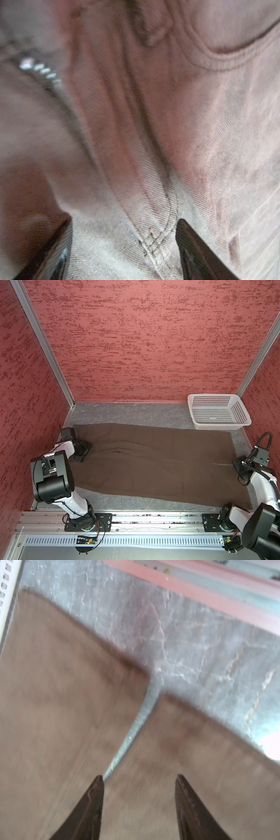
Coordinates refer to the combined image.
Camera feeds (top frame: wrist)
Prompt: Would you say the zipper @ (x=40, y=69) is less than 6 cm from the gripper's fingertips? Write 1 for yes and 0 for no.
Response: 0

